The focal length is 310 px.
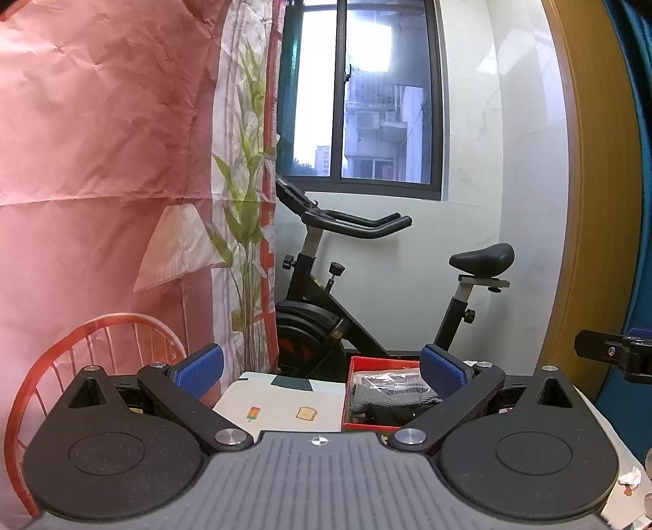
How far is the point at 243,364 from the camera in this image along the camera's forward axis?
77.3cm

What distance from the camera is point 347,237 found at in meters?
1.325

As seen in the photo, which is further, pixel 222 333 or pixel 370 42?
pixel 370 42

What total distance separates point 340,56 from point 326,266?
1081 mm

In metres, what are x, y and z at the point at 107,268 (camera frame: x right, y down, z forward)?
(-0.261, -0.008, 0.304)

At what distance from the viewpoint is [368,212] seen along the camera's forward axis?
1.289 metres

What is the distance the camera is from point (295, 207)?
98.1cm

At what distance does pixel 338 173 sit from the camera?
1402 mm

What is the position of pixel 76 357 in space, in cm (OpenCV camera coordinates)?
(-27.6, 9.3, 25.0)

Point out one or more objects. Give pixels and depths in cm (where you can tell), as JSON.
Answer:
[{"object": "dark-framed window", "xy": [359, 106]}, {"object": "black exercise bike", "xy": [354, 334], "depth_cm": 111.0}, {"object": "red box", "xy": [381, 361], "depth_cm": 62.2}, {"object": "crumpled tissue", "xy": [630, 476]}]

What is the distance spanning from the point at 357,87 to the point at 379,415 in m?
1.440

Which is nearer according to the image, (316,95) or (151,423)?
(151,423)

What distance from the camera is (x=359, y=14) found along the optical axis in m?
1.197

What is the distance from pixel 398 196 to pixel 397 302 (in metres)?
0.470

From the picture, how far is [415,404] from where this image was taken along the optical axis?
52.3cm

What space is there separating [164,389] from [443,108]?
1516 millimetres

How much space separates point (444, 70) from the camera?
1088 mm

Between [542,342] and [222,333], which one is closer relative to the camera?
[222,333]
